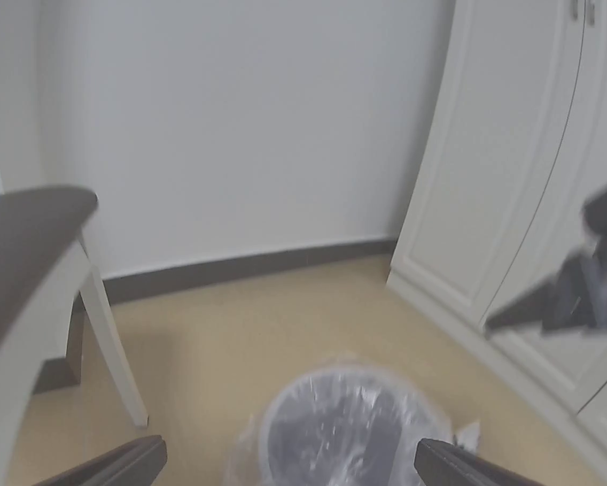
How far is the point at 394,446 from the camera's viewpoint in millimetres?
277

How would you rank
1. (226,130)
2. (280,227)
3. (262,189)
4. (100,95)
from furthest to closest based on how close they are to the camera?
(280,227), (262,189), (226,130), (100,95)

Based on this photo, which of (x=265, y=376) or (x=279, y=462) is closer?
(x=279, y=462)

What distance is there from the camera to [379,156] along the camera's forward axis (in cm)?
108.1

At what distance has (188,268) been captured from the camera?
82.4 cm

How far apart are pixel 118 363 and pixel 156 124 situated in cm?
56.3

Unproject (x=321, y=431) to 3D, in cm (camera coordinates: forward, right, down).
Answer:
(29.4, 2.6, 23.4)

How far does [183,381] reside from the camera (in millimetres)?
525

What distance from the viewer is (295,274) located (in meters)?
1.062

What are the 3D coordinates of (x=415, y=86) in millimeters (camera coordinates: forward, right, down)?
(1024, 437, -634)

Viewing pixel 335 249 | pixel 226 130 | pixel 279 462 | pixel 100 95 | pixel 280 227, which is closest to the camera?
pixel 279 462

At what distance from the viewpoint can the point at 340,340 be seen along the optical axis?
747 mm

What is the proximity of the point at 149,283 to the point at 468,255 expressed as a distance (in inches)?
38.61

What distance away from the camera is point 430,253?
2.997ft

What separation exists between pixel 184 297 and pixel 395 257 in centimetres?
77.0

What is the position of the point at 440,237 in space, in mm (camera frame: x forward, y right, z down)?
(877, 451, -31)

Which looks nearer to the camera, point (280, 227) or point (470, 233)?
point (470, 233)

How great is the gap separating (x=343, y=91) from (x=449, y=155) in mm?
386

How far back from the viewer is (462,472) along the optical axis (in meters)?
0.050

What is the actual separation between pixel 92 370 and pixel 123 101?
63.5 cm

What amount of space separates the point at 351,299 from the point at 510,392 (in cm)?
60.5

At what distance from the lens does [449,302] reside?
852 millimetres

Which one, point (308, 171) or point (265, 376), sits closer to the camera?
point (265, 376)
